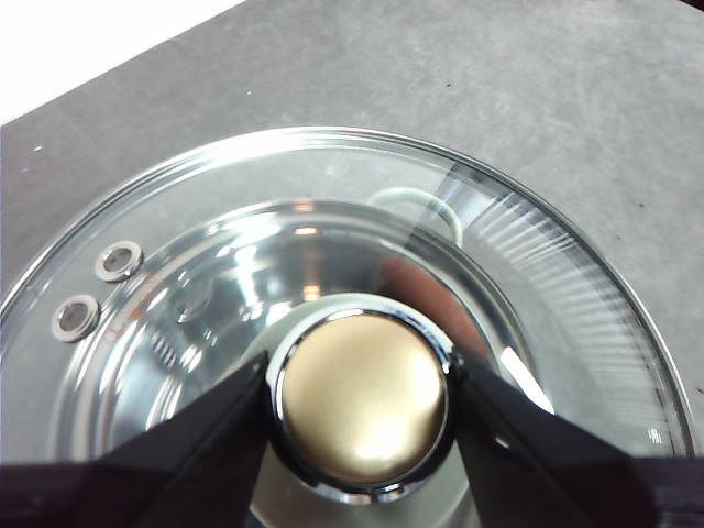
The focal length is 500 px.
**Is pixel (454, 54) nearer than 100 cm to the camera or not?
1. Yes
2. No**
1.

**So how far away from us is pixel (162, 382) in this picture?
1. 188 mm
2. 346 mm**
1.

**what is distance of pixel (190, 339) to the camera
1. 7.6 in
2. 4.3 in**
1.

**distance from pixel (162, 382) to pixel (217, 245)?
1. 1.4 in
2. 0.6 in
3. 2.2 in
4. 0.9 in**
3.

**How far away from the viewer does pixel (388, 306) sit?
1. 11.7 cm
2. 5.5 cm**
1.

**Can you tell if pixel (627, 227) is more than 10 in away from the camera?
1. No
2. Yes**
2.

